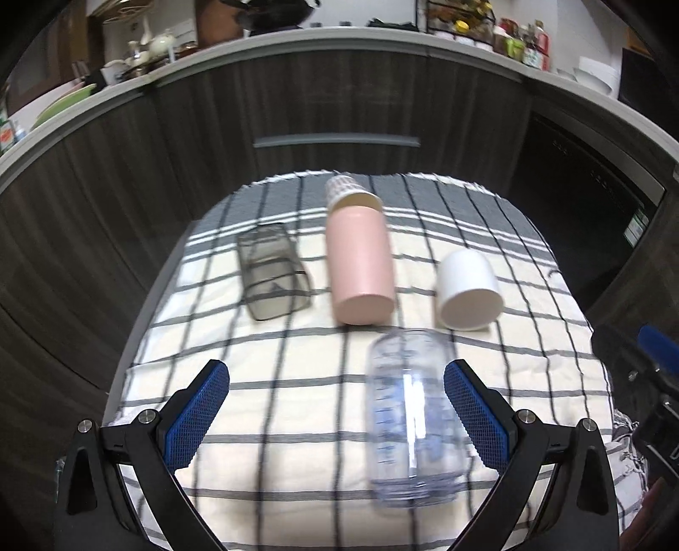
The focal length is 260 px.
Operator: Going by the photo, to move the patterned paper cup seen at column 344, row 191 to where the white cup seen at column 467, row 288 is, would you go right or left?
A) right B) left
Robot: A
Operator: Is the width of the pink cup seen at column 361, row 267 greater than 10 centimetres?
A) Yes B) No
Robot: B
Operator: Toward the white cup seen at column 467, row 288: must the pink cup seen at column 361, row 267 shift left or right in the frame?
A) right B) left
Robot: A
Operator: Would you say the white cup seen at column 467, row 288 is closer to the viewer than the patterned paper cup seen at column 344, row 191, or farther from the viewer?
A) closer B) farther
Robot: A
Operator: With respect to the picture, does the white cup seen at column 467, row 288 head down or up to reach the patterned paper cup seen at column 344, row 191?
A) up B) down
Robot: A
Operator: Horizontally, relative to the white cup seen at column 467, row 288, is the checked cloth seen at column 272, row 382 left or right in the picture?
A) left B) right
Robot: A
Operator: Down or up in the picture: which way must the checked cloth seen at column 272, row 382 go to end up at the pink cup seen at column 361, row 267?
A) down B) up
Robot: B
